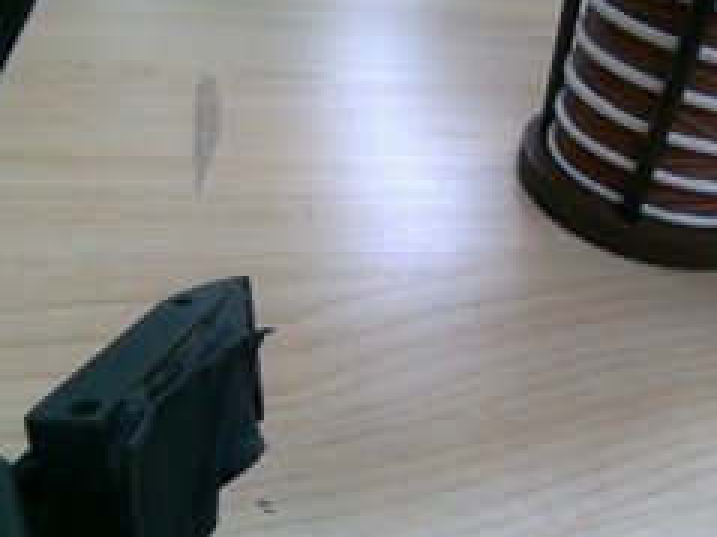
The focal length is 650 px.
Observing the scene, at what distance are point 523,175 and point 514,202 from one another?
1.5 centimetres

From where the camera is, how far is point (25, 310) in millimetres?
183

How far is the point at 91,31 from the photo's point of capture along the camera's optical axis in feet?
1.072

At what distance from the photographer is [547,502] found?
14.2 cm

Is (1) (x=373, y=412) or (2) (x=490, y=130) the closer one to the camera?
(1) (x=373, y=412)

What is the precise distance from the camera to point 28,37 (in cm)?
31.6

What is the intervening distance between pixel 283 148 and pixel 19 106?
0.318 ft

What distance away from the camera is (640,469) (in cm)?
14.9

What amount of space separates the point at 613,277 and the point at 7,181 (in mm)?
198

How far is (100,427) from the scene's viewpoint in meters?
0.065

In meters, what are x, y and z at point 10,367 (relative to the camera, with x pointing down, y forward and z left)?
(0.024, 0.168, 0.081)

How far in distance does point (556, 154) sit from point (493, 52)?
143 mm

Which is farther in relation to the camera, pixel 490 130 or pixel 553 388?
pixel 490 130

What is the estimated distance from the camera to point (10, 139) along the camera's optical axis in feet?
0.815

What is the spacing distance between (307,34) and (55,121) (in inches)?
5.61

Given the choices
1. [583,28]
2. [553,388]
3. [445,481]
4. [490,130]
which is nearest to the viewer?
[445,481]

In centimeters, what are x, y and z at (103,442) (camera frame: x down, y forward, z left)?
(1.7, 6.6, 2.4)

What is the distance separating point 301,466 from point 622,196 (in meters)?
0.143

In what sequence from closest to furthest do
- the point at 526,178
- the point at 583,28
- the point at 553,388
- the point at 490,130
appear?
the point at 553,388 → the point at 583,28 → the point at 526,178 → the point at 490,130

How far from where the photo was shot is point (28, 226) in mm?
211

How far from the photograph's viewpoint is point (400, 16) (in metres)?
0.389

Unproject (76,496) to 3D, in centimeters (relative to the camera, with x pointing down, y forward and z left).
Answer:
(2.3, 6.8, 2.7)

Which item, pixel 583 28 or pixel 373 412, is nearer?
pixel 373 412
